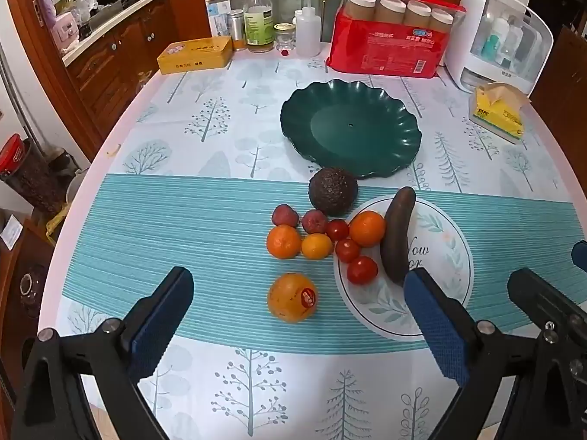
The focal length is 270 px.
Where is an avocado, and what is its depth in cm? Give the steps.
Position in the image: (331, 187)
Opposite edges: (311, 178), (353, 202)
Size in the image = √((353 - 311)² + (202 - 178)²) = 48 px
Physical size ≈ 6.0 cm
Depth = focal length × physical size / size in the image = 270 × 6.0 / 48 = 33.8 cm
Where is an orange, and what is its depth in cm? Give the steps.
Position in the image: (283, 242)
Opposite edges: (266, 241), (301, 241)
Size in the image = 301 - 266 = 35 px
Physical size ≈ 3.9 cm
Depth = focal length × physical size / size in the image = 270 × 3.9 / 35 = 30.1 cm
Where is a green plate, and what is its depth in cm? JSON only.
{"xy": [351, 126], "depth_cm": 44.1}
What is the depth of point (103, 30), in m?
0.945
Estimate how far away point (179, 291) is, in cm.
9.5
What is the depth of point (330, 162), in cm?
37.7
